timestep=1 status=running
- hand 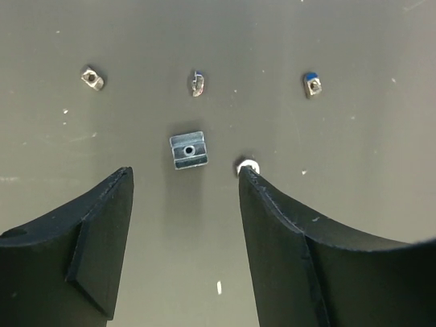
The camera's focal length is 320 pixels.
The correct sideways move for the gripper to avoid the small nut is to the right.
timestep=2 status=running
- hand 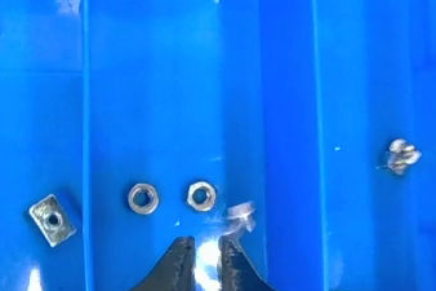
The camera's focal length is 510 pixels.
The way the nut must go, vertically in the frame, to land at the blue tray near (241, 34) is up.
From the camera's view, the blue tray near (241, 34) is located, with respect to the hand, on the right.
